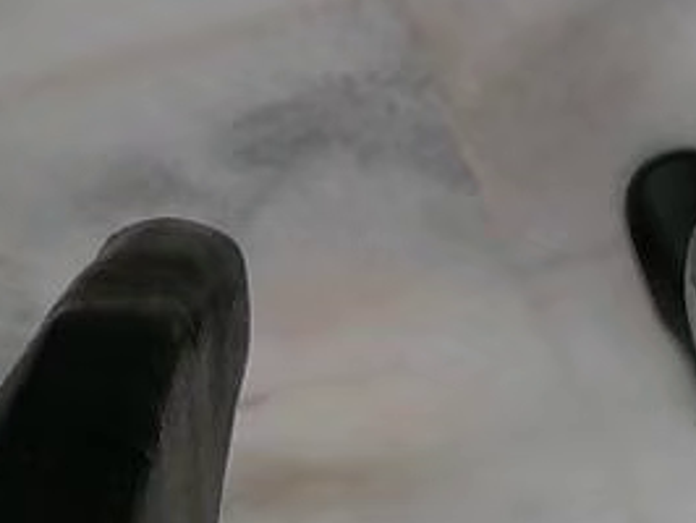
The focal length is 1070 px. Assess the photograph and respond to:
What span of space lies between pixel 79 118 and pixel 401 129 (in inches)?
7.72

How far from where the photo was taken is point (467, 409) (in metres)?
0.651

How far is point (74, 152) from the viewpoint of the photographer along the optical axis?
2.150 feet

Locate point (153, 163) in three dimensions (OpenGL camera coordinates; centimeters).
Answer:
(-11.7, 6.0, -64.8)

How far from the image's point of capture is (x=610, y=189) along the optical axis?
60.8cm

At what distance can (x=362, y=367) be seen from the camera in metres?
0.656

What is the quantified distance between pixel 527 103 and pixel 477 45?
0.144 ft

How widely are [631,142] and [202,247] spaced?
53.6cm

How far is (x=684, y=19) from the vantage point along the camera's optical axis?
0.581 m

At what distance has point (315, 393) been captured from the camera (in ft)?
2.179

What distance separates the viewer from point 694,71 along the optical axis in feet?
1.925

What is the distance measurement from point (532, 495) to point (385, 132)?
24.0cm

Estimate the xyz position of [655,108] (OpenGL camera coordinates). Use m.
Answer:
(0.175, 0.087, -0.594)

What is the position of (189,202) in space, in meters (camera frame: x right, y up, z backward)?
(-0.095, 0.036, -0.650)

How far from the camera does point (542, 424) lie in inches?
25.43

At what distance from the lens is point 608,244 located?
615 millimetres

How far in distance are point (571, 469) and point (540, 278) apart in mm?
121

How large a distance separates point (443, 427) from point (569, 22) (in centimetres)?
25.5
